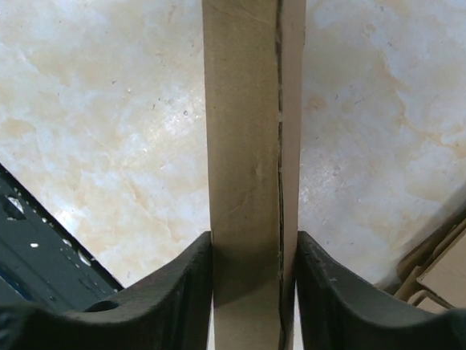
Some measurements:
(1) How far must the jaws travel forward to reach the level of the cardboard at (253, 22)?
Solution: 23 mm
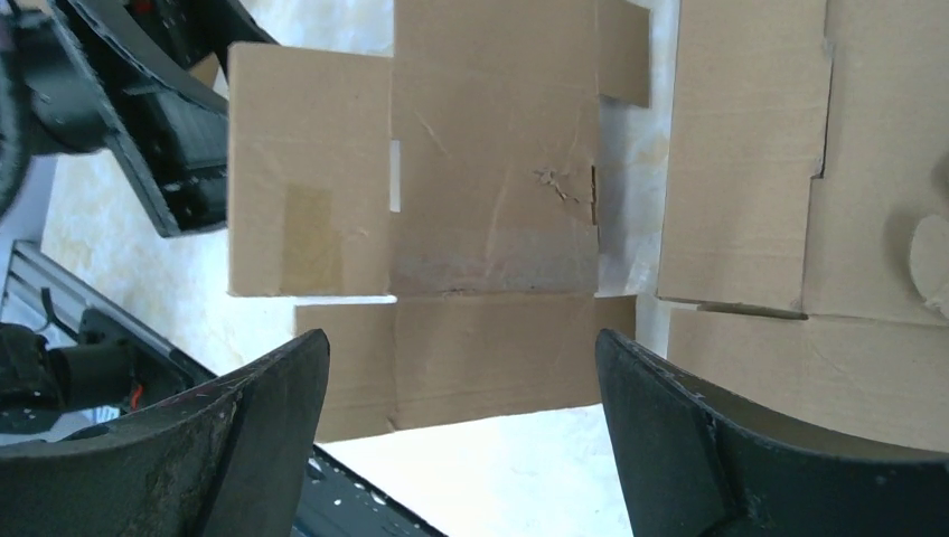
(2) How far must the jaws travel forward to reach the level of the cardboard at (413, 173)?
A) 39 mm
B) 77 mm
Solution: B
